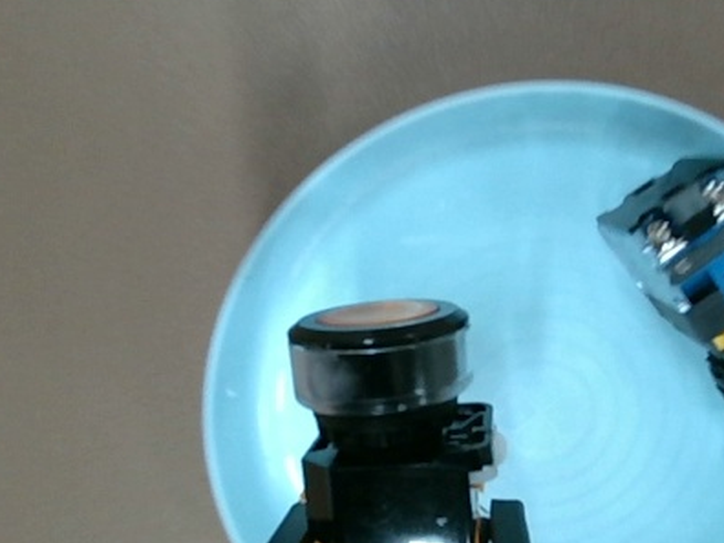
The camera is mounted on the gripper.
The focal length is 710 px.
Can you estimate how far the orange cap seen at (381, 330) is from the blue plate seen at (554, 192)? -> about 0.078 meters
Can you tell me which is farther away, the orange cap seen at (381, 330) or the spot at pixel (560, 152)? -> the spot at pixel (560, 152)
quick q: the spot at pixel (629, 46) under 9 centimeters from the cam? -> nope
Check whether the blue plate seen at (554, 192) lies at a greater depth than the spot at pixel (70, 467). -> nope
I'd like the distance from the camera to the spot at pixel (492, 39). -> about 0.190 meters
